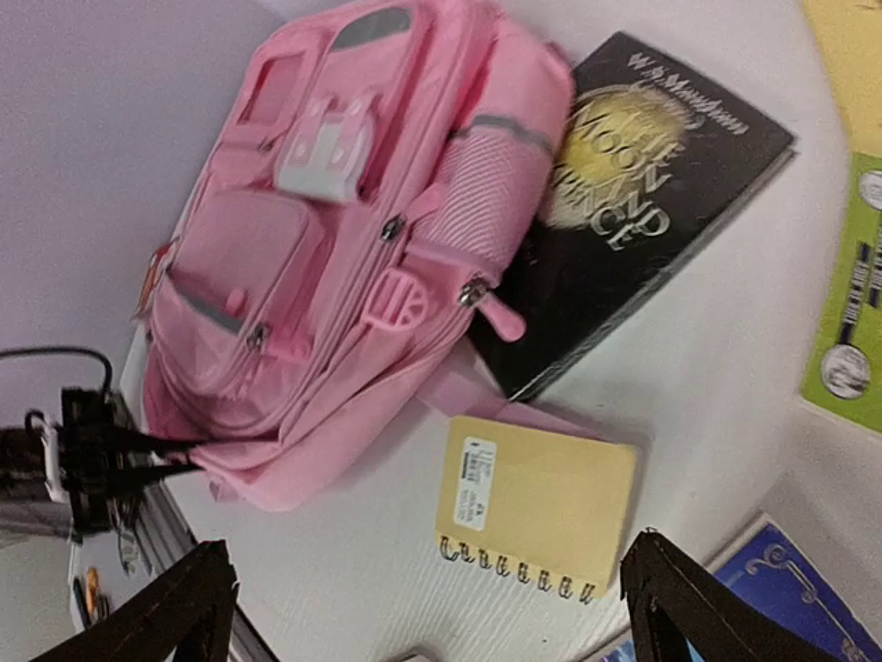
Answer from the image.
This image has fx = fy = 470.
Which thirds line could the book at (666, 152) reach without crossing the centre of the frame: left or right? Right.
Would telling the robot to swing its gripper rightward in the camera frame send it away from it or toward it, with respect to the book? Toward it.
